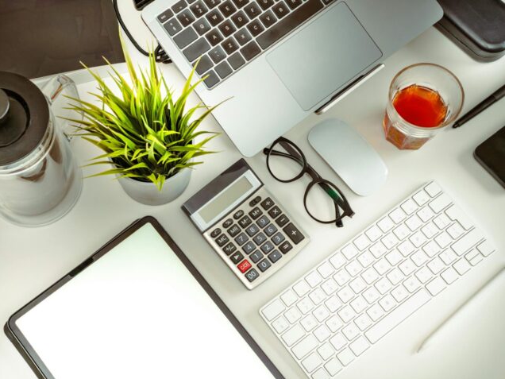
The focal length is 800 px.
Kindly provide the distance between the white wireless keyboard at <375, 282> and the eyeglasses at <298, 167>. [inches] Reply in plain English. As the crow flies, the white wireless keyboard at <375, 282> to the eyeglasses at <298, 167> is 6.9 in.
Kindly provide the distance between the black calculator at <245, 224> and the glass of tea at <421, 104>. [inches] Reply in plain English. As the crow flies, the black calculator at <245, 224> to the glass of tea at <421, 104> is 11.1 in.
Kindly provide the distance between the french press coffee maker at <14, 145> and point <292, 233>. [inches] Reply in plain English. As the crow flies, the french press coffee maker at <14, 145> to point <292, 233> is 14.4 in.
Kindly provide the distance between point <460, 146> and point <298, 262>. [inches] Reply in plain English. As the crow flies, point <460, 146> to point <298, 262> is 10.4 in.
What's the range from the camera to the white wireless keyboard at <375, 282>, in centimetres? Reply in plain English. The range from the camera to the white wireless keyboard at <375, 282> is 98.8 cm.
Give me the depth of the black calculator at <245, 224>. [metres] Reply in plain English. Measured from the camera, the black calculator at <245, 224> is 0.983 m away.
